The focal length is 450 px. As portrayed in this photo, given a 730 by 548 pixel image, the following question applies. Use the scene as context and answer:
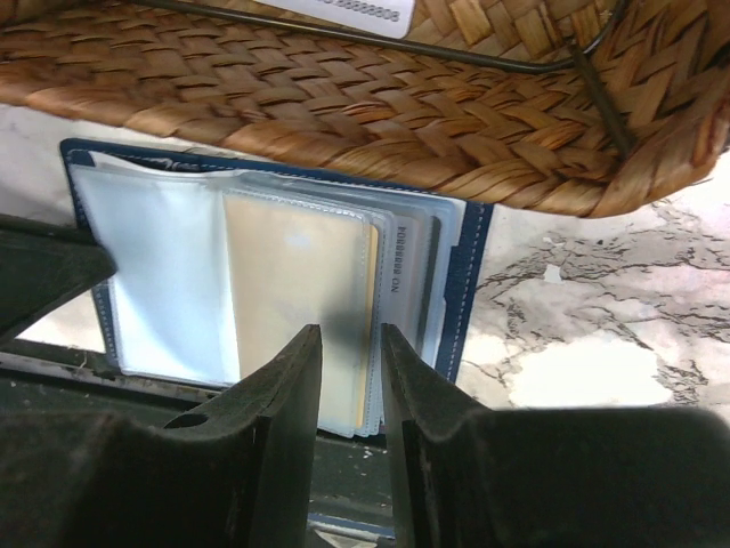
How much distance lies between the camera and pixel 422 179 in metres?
0.07

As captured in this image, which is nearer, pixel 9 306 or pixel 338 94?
pixel 338 94

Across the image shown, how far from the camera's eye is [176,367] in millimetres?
195

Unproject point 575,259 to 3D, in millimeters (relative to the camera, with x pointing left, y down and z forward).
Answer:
(-70, -6, 152)

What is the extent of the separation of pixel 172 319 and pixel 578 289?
15.7 centimetres

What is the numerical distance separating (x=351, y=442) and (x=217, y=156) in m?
0.14

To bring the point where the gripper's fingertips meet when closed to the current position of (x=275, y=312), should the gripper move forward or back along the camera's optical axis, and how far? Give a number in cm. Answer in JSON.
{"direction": "forward", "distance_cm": 2.1}

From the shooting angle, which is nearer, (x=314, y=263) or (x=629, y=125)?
(x=629, y=125)

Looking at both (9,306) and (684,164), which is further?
(9,306)

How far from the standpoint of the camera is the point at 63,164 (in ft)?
0.55

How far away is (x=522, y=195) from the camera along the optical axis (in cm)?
7.0

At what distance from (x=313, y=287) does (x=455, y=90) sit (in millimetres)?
85

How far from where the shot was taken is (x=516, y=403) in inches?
7.25

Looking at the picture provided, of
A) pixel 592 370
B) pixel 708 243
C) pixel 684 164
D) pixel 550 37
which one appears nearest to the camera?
pixel 684 164

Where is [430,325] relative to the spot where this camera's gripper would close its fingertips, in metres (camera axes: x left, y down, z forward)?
(-0.030, -0.001, 0.020)

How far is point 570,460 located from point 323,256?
0.420 ft

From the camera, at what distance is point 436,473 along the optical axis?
0.05m

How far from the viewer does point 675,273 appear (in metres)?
0.15

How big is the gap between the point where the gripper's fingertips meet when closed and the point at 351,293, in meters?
0.02

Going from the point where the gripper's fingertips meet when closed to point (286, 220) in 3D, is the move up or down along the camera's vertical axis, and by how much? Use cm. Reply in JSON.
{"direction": "up", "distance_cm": 3.8}

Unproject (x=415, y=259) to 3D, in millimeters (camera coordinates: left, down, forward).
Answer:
(-16, -6, 154)

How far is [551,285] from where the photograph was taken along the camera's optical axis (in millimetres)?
158

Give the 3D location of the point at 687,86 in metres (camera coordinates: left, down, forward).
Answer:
(-0.050, -0.030, 0.069)

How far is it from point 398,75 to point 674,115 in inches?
2.55

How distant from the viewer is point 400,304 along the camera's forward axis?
0.532ft

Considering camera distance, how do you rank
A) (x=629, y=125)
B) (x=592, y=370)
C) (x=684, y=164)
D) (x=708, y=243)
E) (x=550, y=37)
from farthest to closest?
(x=592, y=370)
(x=708, y=243)
(x=550, y=37)
(x=629, y=125)
(x=684, y=164)

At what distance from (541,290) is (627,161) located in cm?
9.8
